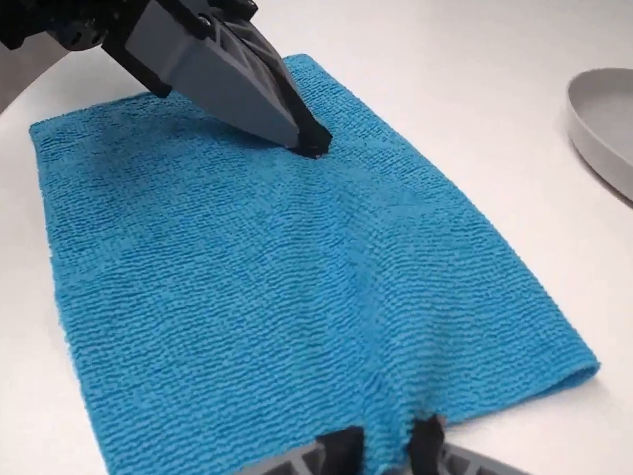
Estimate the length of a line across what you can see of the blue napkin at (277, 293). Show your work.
True size: about 14.6 cm
Opposite edges: (71, 354), (494, 229)
Size in the image = sqrt((494 - 71)^2 + (354 - 229)^2) = 441 px
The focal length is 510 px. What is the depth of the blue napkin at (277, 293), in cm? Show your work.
Distance = focal length * true size / size in the image = 510 * 14.6 / 441 = 16.9 cm
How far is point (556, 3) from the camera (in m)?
0.516
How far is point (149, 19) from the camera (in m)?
0.172
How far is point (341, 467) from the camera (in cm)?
9.9
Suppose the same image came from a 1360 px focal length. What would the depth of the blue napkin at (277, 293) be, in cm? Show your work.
Distance = focal length * true size / size in the image = 1360 * 14.6 / 441 = 45.0 cm
